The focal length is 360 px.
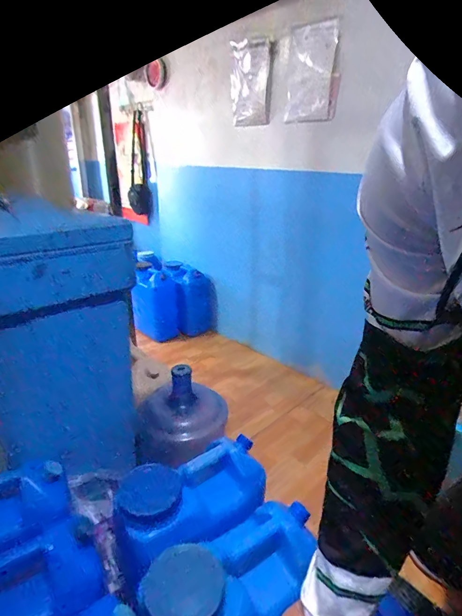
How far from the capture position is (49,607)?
568mm

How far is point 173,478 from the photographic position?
73.7 centimetres

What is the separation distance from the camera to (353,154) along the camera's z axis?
147.4 cm

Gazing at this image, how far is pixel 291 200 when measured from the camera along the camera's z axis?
1.730 m

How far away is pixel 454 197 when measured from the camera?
0.235 metres

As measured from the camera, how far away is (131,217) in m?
2.111

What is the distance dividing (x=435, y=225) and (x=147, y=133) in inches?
89.60

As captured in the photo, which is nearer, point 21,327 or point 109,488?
point 21,327

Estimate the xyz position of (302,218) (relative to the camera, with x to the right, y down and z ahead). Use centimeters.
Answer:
(36.3, -45.3, 180.8)

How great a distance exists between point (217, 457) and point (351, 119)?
4.325 ft

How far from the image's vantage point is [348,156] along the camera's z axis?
1465 mm

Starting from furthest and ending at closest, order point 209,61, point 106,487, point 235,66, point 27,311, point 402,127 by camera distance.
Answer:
1. point 209,61
2. point 235,66
3. point 106,487
4. point 27,311
5. point 402,127

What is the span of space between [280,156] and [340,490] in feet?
4.983

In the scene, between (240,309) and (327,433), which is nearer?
(327,433)

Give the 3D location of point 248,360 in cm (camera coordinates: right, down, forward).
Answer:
(9.5, 28.3, 194.1)

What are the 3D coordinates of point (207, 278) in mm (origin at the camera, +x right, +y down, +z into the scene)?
(-123, -154, 1860)

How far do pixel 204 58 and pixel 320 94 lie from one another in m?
0.851

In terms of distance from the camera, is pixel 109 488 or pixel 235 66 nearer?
pixel 109 488

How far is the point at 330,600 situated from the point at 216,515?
14.67 inches

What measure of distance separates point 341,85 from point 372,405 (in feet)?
4.424

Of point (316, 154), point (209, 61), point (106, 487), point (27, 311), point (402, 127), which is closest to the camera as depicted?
point (402, 127)

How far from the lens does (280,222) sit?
1.754m

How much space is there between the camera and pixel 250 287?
1.856m
